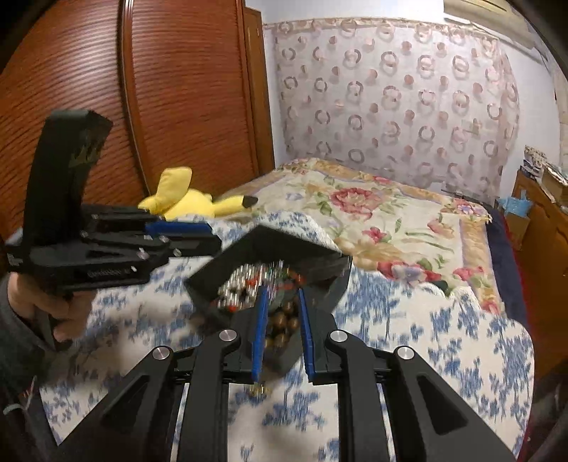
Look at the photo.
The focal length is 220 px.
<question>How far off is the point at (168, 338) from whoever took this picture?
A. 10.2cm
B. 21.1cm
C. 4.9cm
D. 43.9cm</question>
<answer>B. 21.1cm</answer>
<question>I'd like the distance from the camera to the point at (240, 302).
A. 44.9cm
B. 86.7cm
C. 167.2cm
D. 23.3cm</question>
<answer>D. 23.3cm</answer>
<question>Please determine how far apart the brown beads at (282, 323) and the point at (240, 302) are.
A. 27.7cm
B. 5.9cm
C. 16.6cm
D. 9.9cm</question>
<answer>B. 5.9cm</answer>
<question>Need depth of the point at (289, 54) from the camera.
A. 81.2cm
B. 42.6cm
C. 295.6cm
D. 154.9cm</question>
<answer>D. 154.9cm</answer>
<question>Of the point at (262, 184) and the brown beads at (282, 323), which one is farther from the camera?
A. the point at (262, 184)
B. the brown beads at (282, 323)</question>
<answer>A. the point at (262, 184)</answer>
